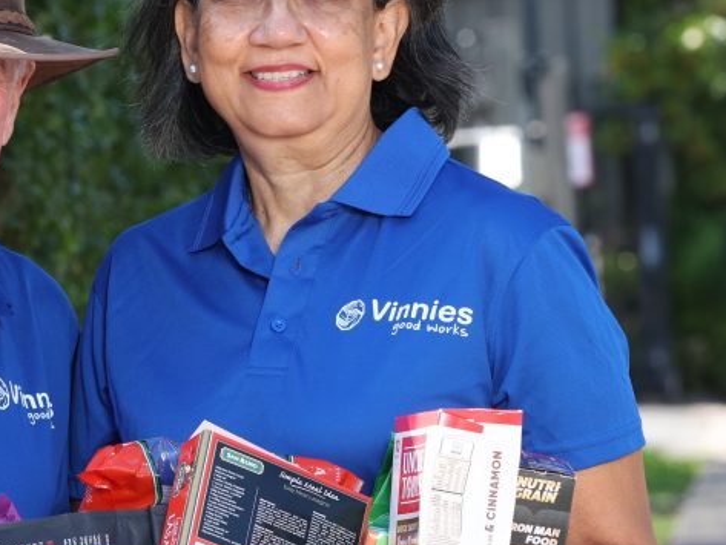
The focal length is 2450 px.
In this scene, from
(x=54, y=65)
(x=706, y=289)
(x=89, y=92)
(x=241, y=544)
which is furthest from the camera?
(x=706, y=289)

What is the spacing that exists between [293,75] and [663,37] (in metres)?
23.2

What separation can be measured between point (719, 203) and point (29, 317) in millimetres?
25986

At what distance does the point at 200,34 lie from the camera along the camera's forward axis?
3443 mm

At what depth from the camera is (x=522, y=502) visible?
9.04 feet

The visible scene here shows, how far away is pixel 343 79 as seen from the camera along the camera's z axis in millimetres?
3368

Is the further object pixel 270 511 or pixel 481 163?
pixel 481 163

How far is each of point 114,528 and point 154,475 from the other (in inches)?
4.3

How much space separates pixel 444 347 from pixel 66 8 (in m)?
3.68

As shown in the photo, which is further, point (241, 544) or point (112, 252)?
point (112, 252)

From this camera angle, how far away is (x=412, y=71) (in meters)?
3.58

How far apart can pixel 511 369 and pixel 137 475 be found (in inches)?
19.6

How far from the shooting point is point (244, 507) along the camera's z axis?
2834 mm

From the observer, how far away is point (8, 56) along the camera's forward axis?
10.1 ft

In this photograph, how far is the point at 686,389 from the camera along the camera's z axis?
29061mm

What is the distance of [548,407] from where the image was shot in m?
3.11

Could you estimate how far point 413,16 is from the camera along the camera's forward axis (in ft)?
11.5

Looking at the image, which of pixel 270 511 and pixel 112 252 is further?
pixel 112 252

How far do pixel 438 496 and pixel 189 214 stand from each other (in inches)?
36.4

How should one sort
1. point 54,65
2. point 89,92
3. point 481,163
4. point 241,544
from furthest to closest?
point 481,163
point 89,92
point 54,65
point 241,544

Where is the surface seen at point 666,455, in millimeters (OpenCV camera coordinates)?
(2614, 1577, 21250)

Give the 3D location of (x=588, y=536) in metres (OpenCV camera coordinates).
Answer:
(0.29, 0.34, 3.18)

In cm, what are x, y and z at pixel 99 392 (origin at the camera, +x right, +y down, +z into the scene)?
(-37, 17, 338)
